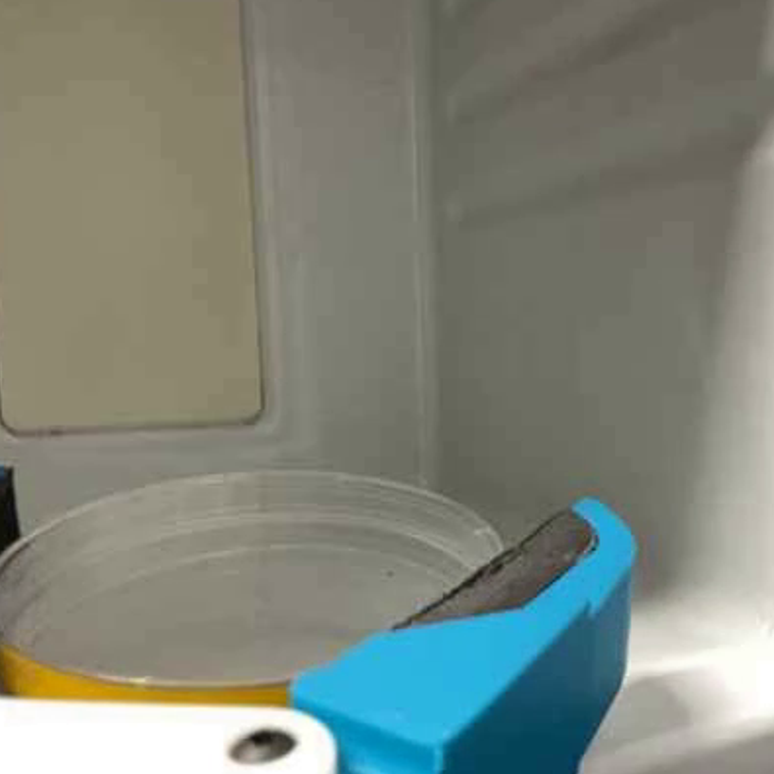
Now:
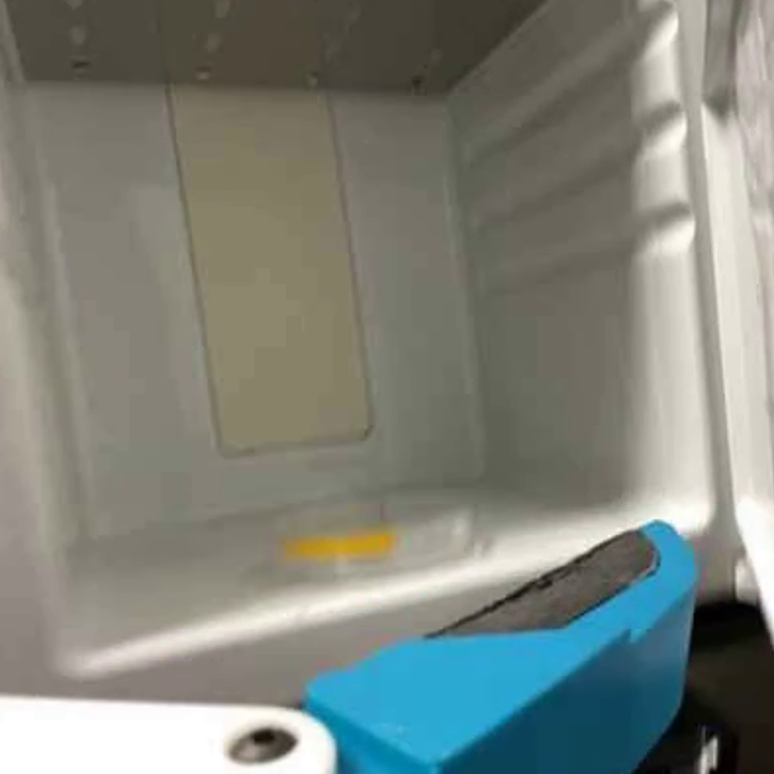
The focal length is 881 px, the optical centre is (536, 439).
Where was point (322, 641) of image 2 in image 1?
out of view
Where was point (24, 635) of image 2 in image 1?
out of view
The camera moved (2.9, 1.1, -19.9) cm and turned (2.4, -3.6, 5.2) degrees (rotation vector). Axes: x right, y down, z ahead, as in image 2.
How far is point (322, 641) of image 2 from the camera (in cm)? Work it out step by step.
Match in image 1: out of view, so can't triangulate
Depth by eye ≈ 33.2 cm
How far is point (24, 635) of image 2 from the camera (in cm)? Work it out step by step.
Match in image 1: out of view, so can't triangulate
Depth by eye ≈ 29.2 cm
